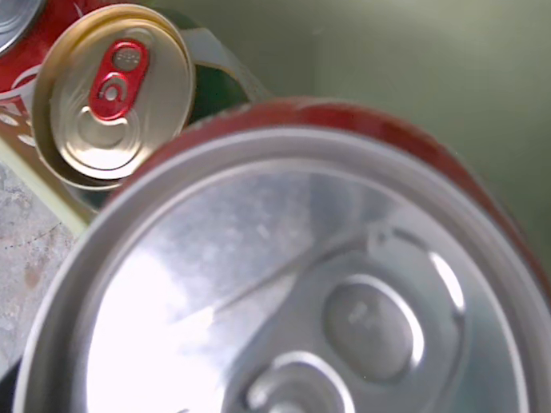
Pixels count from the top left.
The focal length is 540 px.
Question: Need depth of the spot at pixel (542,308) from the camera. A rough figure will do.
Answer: 7 cm

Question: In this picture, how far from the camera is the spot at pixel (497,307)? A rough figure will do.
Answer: 7 cm

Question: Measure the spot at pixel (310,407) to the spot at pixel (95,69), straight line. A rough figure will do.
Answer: 13 cm

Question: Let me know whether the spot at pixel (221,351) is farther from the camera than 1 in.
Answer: Yes

